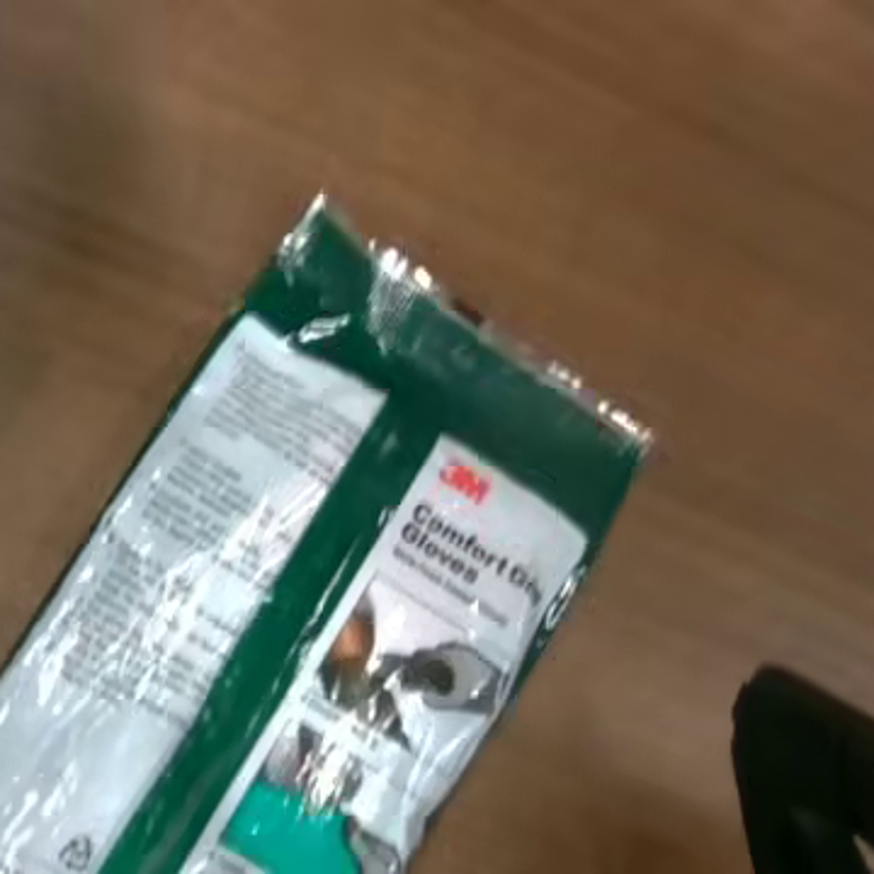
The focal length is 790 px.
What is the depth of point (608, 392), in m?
0.276
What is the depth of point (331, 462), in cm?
24.4
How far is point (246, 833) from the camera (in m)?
0.217
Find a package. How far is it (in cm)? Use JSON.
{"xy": [256, 688], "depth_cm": 22.5}
